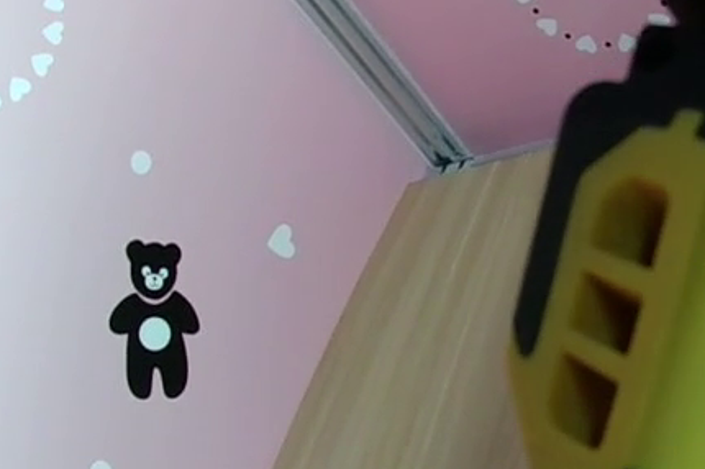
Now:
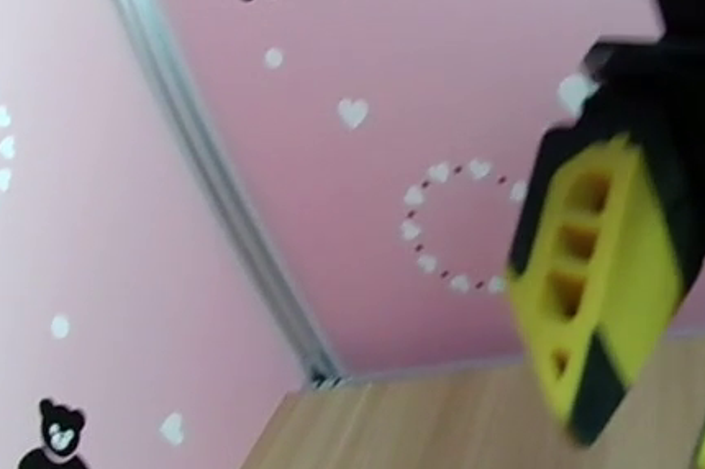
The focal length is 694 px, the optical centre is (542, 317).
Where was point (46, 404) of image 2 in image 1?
[135, 246]
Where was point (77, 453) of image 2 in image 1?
[175, 290]
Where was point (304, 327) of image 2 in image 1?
[419, 111]
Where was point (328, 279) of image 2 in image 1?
[440, 58]
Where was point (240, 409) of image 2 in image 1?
[356, 208]
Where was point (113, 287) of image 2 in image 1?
[197, 108]
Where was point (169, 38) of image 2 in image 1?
out of view
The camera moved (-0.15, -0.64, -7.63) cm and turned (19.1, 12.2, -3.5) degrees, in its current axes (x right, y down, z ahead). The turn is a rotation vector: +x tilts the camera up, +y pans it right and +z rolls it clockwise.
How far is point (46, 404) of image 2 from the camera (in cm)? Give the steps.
In image 1: (135, 246)
Lens distortion: too large to triangulate
Depth by eye ≈ 53.1 cm
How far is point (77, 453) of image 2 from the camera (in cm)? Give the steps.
In image 1: (175, 290)
Lens distortion: too large to triangulate
Depth by eye ≈ 55.7 cm
